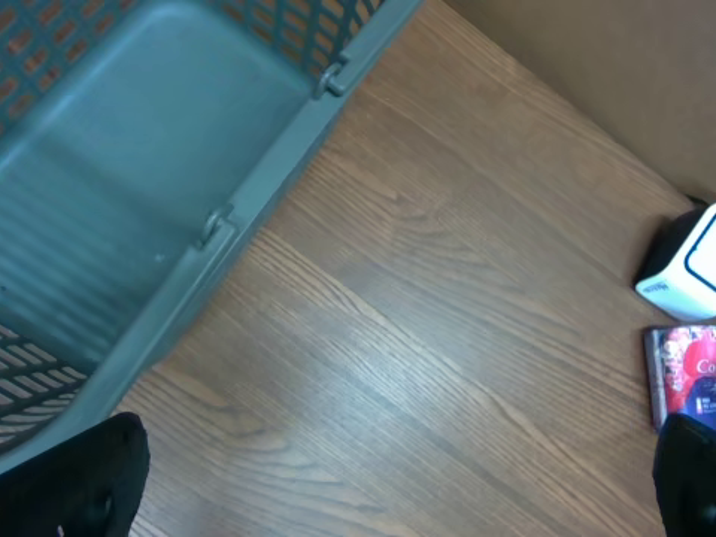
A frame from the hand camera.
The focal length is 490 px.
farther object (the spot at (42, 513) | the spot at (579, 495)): spot at (579, 495)
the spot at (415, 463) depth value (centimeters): 49.7
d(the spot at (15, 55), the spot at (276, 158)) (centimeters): 32.8
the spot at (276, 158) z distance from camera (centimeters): 25.6
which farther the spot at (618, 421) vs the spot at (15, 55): spot at (618, 421)
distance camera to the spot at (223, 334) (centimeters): 49.2
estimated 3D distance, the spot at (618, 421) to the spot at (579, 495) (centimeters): 9.8
